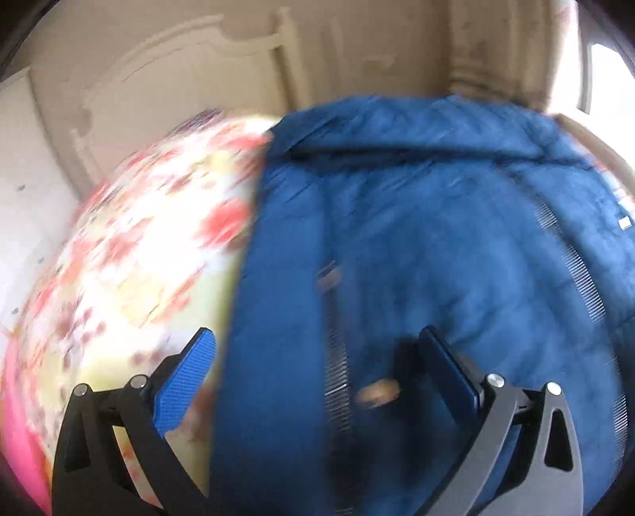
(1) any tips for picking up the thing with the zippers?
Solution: pinch a fold of fabric, avoid snagging the zippers
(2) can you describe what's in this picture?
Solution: a blue padded garment with zippers is spread out on a bed with floral bedding. there's a cream headboard behind it and a curtain by a bright window. two dark gripper fingers with blue pads reach in from the bottom.
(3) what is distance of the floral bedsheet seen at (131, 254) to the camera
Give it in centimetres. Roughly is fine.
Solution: about 20 cm
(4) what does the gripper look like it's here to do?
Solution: probably fold or handle some clothing
